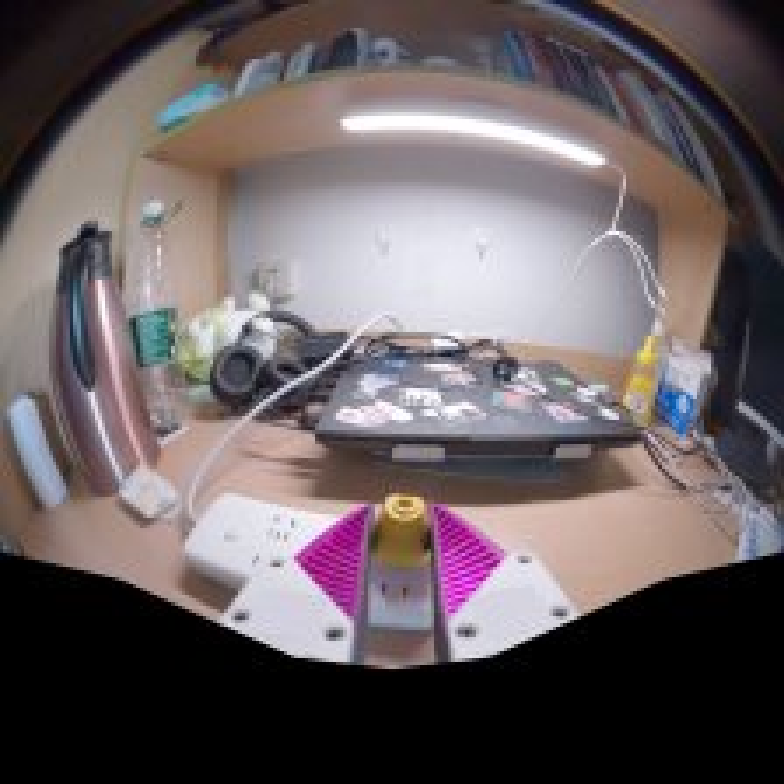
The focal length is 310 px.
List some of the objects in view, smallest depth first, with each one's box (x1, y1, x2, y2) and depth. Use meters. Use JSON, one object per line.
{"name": "white power strip", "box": [186, 494, 336, 588], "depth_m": 0.173}
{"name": "clear plastic bottle", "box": [122, 203, 186, 438], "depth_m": 0.278}
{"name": "black laptop with stickers", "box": [315, 357, 637, 462], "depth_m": 0.303}
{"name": "yellow glue bottle", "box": [623, 336, 658, 424], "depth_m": 0.370}
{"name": "black headphones", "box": [210, 312, 315, 410], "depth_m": 0.407}
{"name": "green plush toy", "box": [178, 290, 273, 382], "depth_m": 0.433}

